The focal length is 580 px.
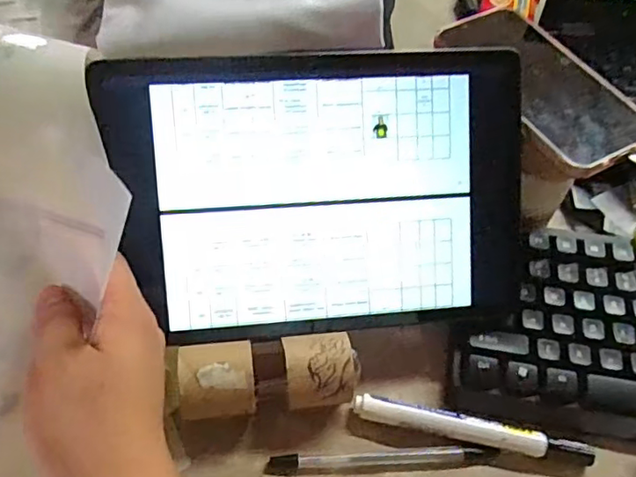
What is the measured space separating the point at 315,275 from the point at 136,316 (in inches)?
4.38

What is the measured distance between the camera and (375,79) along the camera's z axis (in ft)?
1.101

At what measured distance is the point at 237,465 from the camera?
34.0 cm

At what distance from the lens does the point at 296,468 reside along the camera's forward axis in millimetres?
338

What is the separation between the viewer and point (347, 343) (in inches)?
13.47

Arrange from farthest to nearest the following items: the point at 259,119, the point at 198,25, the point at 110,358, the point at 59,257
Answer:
the point at 198,25, the point at 259,119, the point at 59,257, the point at 110,358

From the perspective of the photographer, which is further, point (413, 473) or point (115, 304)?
point (413, 473)

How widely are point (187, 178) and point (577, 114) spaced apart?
9.51 inches

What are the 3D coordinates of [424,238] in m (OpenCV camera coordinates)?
(0.066, 0.000, 0.355)

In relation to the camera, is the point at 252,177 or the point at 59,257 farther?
the point at 252,177

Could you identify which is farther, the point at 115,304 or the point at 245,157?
the point at 245,157

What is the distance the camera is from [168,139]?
1.061 feet

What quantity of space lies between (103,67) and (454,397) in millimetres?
288

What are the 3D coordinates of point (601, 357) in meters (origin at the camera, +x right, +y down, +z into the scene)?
(0.178, 0.075, 0.363)

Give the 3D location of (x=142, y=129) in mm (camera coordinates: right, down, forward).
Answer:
(-98, -60, 319)

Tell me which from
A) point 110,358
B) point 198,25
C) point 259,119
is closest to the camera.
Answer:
point 110,358

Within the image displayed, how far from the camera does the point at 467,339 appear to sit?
36.6cm

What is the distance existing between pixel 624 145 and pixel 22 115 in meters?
0.346

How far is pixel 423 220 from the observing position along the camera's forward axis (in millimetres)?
353

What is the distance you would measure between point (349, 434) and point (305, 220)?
0.135 m

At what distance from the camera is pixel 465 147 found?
348 millimetres

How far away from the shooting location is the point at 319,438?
354 mm

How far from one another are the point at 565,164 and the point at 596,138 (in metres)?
0.030
